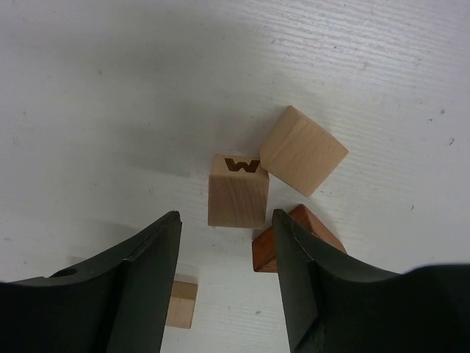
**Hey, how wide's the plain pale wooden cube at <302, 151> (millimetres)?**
38 mm

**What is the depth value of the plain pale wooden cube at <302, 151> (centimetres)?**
13.5 cm

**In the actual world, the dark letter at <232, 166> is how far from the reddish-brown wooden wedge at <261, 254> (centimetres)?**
5.7 cm

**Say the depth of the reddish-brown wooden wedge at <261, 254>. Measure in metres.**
0.172 m

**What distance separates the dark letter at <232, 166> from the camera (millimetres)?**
154 mm

